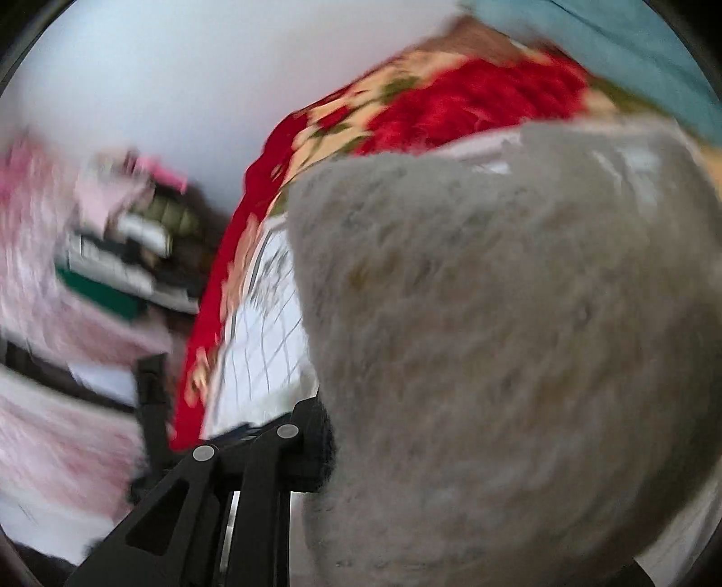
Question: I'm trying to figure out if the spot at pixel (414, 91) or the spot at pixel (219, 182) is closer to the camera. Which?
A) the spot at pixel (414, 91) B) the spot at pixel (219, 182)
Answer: A

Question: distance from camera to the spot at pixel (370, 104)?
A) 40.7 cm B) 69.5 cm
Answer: A

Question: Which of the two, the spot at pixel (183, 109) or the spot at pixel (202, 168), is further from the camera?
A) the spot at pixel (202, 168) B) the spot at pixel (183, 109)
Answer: A

